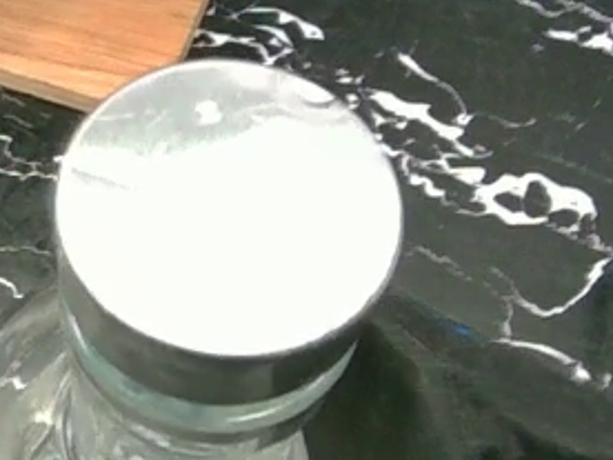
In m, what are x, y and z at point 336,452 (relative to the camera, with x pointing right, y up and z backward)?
(0.003, -0.028, -0.129)

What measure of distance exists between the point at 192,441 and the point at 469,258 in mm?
287

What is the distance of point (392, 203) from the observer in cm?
9.4

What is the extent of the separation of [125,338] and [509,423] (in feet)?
0.105

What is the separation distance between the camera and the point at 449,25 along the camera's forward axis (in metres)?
0.437

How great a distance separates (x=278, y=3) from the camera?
0.426m

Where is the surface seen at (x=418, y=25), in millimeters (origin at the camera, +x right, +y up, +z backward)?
(47, 89, -434)

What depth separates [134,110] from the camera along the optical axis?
0.094 metres

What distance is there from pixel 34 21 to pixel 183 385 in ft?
1.067

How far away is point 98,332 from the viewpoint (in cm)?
8.9

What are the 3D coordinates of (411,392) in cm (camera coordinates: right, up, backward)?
(1.0, -1.6, -10.1)

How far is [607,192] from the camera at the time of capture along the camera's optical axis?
16.00 inches

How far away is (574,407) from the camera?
9.0 centimetres

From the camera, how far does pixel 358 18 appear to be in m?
0.430

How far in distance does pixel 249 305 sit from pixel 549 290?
306mm

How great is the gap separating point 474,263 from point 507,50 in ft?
0.357

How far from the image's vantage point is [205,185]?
0.298 ft
